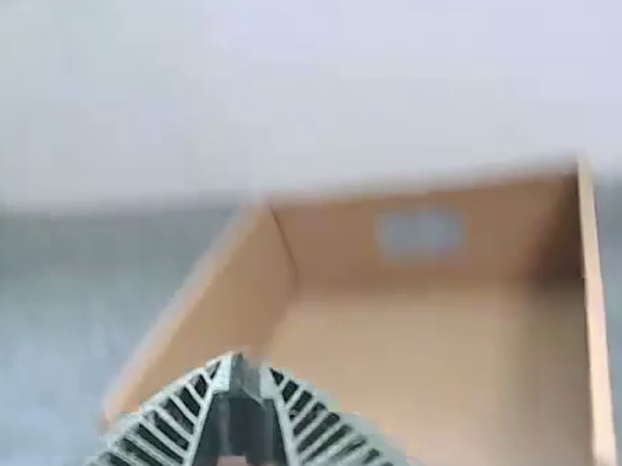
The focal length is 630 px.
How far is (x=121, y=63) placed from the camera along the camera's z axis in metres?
0.543

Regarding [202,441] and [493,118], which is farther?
[493,118]

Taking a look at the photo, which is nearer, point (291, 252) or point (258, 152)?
point (291, 252)

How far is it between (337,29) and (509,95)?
129mm

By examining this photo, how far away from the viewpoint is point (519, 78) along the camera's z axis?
42.4 cm

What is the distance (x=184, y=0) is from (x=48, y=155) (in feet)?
0.787

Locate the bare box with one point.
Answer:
(415, 233)

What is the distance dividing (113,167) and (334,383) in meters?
0.371

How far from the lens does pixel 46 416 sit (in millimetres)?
393

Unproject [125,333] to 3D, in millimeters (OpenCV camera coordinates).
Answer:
(-132, 71, 451)

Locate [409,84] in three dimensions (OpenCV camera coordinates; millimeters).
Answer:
(70, -106, 455)

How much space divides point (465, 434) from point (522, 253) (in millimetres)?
116

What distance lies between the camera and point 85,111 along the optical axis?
0.587 m

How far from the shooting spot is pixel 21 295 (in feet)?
1.848

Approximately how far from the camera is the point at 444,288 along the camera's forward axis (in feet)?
1.247

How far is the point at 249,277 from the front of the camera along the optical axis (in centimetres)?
36.4

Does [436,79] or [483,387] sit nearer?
[483,387]

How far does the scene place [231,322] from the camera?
342 mm
